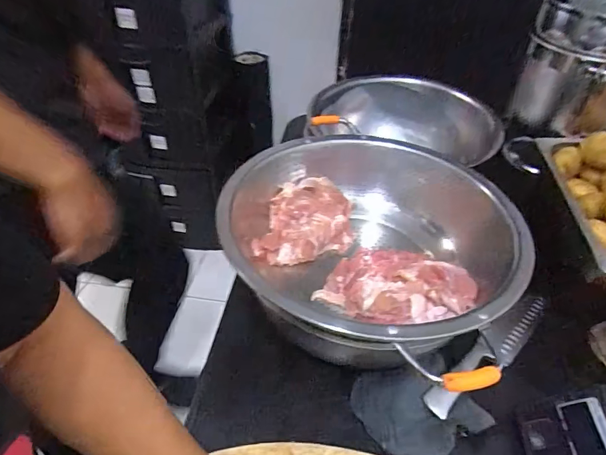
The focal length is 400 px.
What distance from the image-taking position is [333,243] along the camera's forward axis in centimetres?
61.3

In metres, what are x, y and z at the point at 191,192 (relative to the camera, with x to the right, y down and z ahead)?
(-0.416, -0.130, 1.514)

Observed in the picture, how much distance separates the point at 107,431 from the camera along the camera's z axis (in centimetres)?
31.5

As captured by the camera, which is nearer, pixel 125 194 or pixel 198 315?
pixel 198 315

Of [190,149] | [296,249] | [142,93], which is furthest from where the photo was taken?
[190,149]

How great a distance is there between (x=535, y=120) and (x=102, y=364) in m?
0.814

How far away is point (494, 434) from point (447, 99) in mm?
632

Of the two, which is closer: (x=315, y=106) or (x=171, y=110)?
(x=315, y=106)

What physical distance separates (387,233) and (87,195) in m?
0.435

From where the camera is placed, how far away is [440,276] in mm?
512

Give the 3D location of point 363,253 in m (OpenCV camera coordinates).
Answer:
(0.087, 0.037, 0.575)

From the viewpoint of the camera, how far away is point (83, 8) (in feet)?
3.503

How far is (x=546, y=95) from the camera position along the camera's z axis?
73.9 cm

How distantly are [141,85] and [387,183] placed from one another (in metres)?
0.910

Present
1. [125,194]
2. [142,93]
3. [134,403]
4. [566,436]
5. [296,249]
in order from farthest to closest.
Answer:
[125,194]
[142,93]
[296,249]
[566,436]
[134,403]

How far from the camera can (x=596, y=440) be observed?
404 millimetres

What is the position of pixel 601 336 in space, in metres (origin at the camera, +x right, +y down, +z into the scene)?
(0.371, 0.135, 0.501)

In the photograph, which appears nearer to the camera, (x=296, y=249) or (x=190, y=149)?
(x=296, y=249)

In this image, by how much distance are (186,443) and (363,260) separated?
1.044ft

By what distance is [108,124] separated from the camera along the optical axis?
98.0cm

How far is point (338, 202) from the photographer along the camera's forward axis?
66.0 centimetres

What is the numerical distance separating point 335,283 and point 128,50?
971 mm

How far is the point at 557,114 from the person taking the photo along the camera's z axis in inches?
28.36
